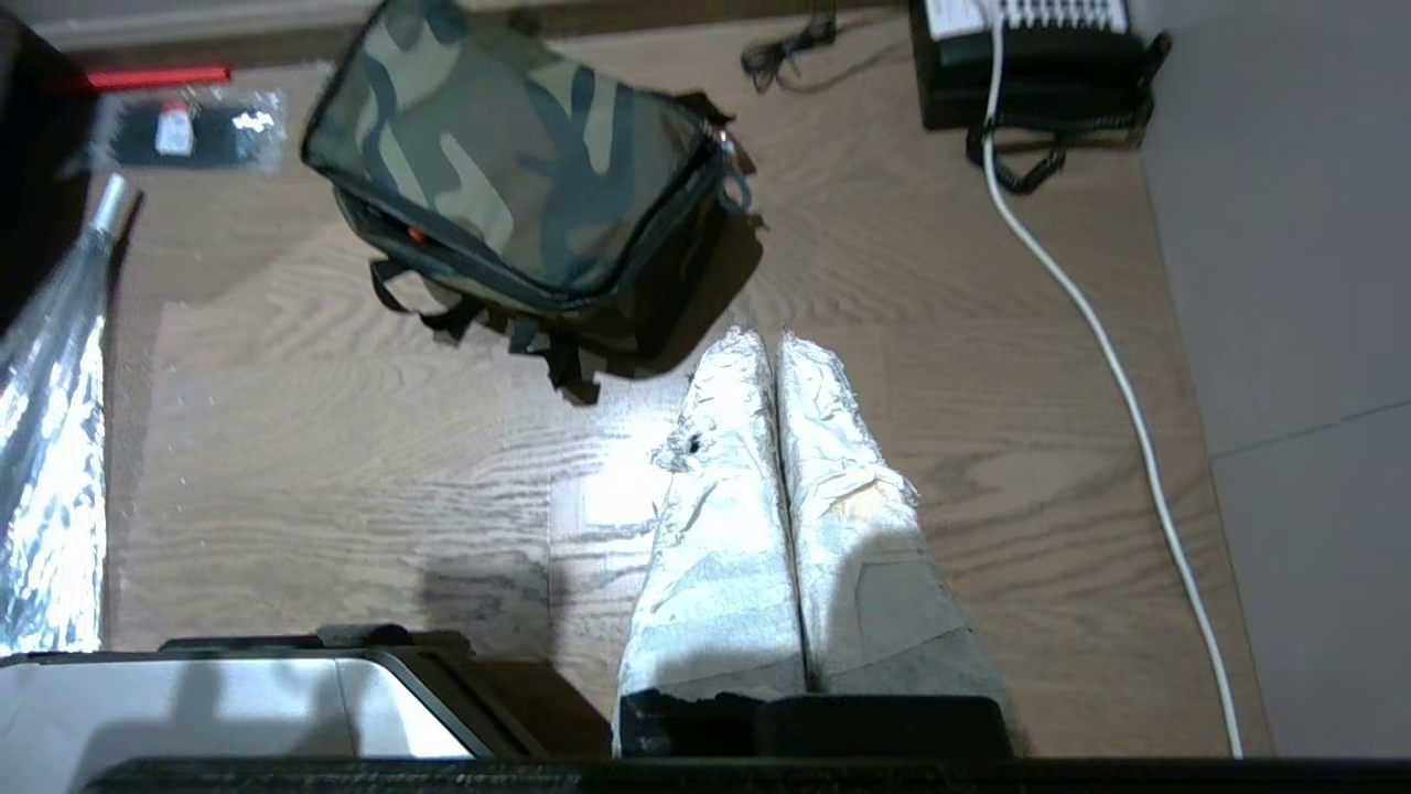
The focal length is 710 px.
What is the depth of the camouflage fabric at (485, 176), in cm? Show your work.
Real size ~ 18.2 cm
Edge pixels: (453, 248), (545, 47)
Size in the image = sqrt((545 - 453)**2 + (248 - 47)**2) = 221 px
Depth = focal length * real size / size in the image = 710 * 18.2 / 221 = 58.5 cm
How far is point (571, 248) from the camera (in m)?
0.56
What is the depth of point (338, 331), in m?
0.74
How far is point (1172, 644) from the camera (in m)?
0.61
